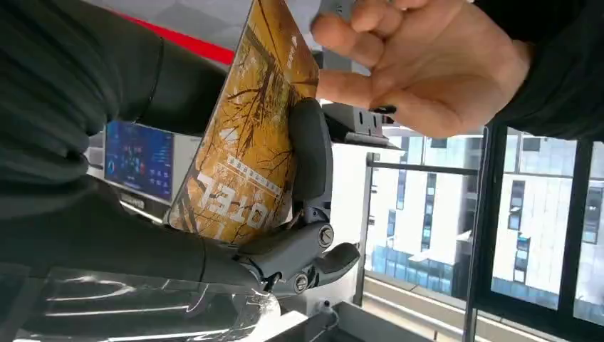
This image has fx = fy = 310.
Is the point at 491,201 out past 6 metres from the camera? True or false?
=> false
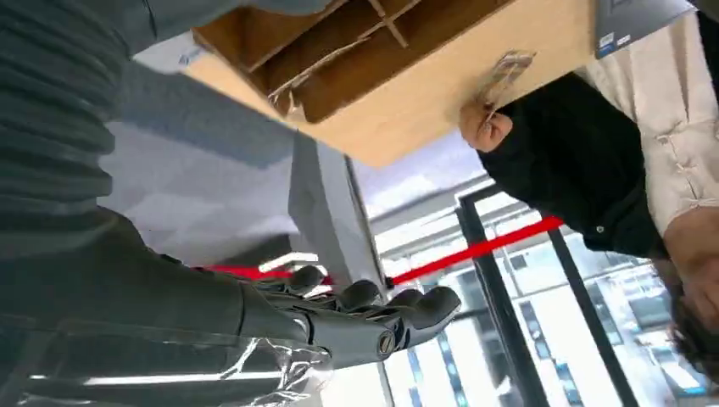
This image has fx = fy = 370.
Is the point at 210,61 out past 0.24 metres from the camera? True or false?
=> true
